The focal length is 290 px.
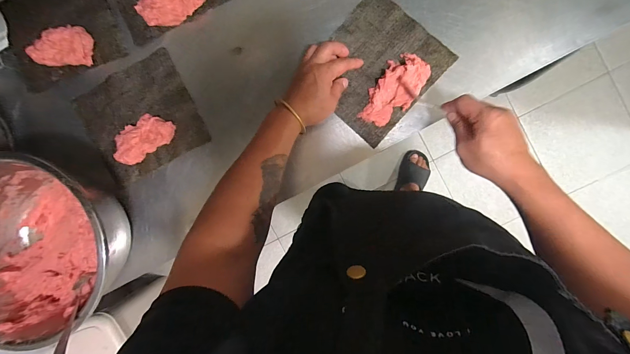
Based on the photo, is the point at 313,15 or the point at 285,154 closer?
the point at 285,154

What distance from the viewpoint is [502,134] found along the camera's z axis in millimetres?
356

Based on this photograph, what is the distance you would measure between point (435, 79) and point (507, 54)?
0.13 meters

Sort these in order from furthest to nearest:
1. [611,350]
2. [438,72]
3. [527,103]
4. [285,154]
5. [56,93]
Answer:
[527,103] > [56,93] > [438,72] > [285,154] > [611,350]

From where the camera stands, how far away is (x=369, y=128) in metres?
0.50

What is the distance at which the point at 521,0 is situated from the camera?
47.3 cm

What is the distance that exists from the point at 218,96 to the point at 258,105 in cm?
7.2

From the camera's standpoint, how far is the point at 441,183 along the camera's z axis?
126.8 centimetres

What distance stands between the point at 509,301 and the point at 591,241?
0.20 meters

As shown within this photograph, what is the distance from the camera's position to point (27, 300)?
50.4cm

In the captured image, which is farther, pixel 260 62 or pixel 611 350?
pixel 260 62

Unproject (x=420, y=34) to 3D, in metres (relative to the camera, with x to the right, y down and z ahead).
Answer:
(0.174, -0.235, 0.477)

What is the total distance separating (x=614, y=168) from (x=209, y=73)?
1.61 meters

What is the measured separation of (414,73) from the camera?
460mm

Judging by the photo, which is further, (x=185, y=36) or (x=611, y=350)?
(x=185, y=36)

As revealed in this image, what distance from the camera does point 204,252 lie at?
31.4 cm

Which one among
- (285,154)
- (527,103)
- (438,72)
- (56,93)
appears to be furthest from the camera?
(527,103)

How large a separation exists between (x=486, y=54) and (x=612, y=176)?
1.24 meters

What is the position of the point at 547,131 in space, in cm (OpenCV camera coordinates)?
(100.8, -19.6, 125.3)

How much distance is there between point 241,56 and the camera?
508 millimetres

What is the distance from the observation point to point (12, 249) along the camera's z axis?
0.54 m

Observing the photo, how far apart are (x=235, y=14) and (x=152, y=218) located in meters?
0.40

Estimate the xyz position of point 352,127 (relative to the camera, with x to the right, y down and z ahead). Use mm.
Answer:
(65, -85, 499)
